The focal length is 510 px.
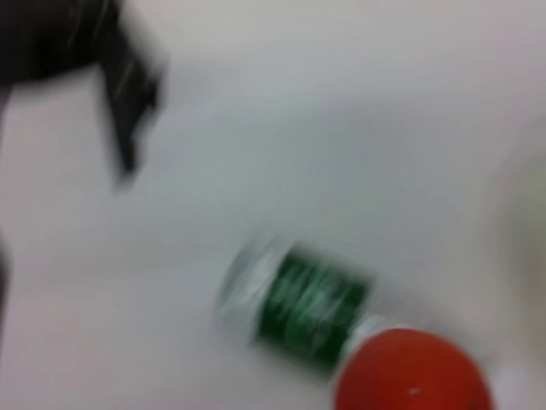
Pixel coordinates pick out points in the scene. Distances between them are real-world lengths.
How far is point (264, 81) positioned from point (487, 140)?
0.642 feet

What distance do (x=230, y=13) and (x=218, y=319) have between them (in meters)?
0.307

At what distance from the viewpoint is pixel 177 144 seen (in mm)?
424

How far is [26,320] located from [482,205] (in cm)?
33.4

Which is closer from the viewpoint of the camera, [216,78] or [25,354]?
[25,354]

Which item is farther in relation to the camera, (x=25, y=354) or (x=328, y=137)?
(x=328, y=137)

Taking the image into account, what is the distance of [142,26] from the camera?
49.6 centimetres

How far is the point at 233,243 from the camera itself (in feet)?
1.244

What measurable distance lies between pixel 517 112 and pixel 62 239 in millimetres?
381

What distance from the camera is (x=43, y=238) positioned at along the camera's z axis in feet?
1.247

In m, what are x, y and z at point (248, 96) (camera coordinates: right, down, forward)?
(-0.026, -0.096, 0.453)

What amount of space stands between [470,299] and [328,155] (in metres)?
0.153

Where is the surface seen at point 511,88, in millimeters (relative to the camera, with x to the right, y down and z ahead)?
(204, -103, 457)

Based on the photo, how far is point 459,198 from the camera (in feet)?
1.306

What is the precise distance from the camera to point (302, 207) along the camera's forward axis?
0.395m

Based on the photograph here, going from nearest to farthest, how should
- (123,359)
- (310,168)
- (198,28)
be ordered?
1. (123,359)
2. (310,168)
3. (198,28)

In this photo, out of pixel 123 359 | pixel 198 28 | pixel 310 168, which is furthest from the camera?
pixel 198 28

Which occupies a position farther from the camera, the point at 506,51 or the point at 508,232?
the point at 506,51

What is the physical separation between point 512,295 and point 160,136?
0.961ft

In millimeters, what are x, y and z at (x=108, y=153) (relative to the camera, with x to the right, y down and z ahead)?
(-137, -43, 419)

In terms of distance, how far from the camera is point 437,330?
347 mm

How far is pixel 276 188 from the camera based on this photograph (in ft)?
1.324

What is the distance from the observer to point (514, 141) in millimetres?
427
